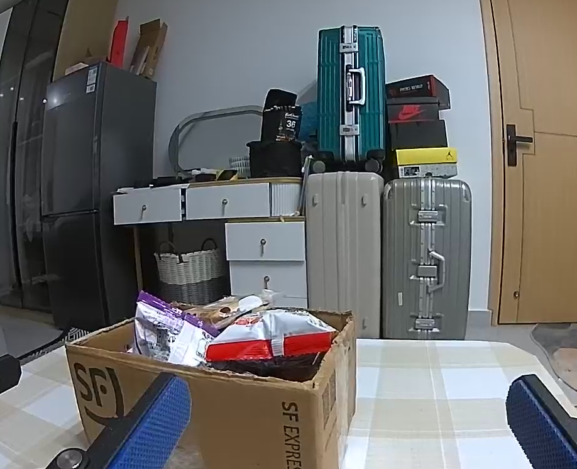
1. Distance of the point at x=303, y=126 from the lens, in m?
Approximately 1.91 m
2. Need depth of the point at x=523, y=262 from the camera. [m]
Approximately 2.01 m
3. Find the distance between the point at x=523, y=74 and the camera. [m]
Approximately 1.95 m
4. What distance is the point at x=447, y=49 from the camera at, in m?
Approximately 2.02 m
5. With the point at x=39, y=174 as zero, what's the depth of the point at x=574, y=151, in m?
Approximately -0.37 m
